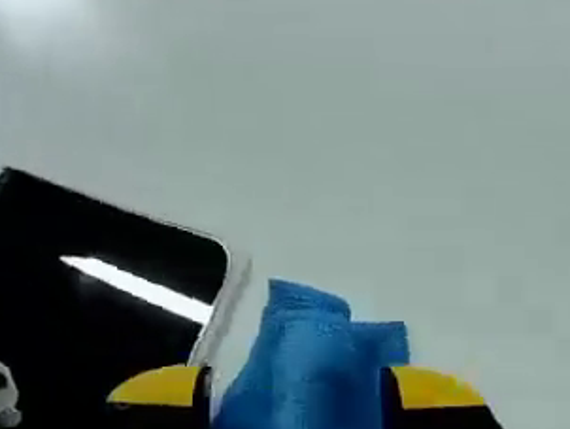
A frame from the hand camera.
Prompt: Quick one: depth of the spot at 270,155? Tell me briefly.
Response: Estimated at 0.229 m.

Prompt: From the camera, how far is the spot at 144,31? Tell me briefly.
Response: Looks like 0.350 m.

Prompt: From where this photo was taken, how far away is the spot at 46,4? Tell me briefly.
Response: Approximately 0.504 m.

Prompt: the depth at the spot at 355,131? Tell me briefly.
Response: About 0.228 m from the camera.

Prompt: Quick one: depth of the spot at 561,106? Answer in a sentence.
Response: That's 0.213 m.

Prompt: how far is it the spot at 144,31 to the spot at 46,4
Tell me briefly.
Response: About 0.337 m, straight-line.

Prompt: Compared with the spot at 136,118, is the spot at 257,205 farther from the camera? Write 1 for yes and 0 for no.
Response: 0

